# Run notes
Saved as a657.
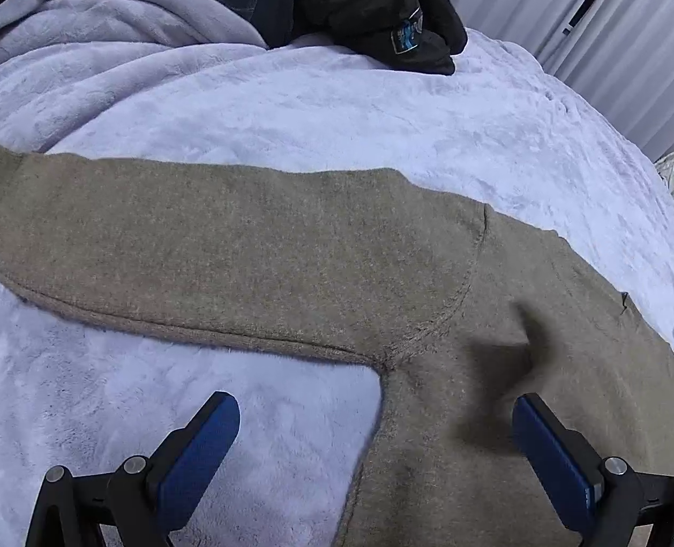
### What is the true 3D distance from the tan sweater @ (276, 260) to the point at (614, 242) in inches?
18.6 inches.

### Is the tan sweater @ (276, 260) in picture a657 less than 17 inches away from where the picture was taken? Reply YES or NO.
YES.

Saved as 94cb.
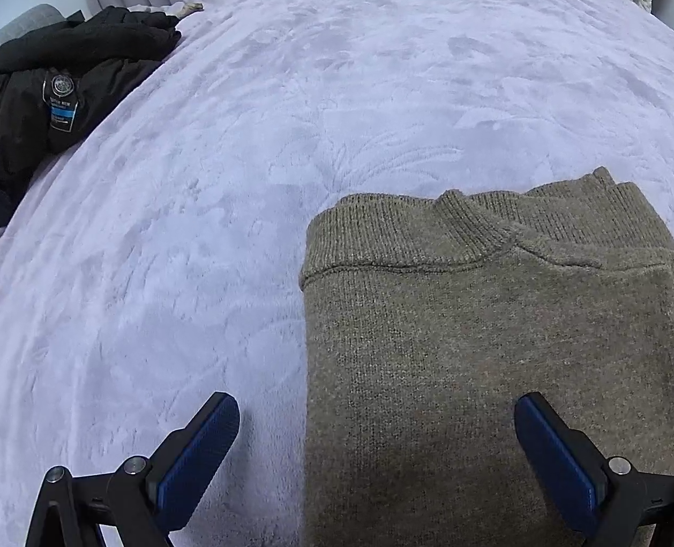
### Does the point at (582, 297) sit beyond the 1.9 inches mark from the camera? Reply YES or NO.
YES.

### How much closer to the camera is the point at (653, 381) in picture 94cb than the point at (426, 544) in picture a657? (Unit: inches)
1.6 inches.

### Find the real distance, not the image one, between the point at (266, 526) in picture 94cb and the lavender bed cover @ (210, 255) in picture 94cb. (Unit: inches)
5.1 inches.

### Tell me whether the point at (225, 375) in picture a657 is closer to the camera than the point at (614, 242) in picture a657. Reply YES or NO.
YES.

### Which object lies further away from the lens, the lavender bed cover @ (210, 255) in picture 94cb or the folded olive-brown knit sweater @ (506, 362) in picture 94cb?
The lavender bed cover.

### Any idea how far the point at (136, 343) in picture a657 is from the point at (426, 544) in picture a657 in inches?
7.0 inches.

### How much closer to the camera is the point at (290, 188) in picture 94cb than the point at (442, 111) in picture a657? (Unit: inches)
9.1 inches.

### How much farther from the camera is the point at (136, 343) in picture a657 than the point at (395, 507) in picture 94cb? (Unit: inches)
2.4 inches.

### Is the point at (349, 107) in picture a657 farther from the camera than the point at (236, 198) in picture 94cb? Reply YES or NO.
YES.

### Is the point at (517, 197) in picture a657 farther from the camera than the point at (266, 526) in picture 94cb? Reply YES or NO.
YES.

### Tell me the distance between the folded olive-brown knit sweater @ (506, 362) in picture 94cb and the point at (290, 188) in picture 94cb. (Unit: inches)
5.3 inches.

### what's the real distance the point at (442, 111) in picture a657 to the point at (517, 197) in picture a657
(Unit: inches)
6.8 inches.

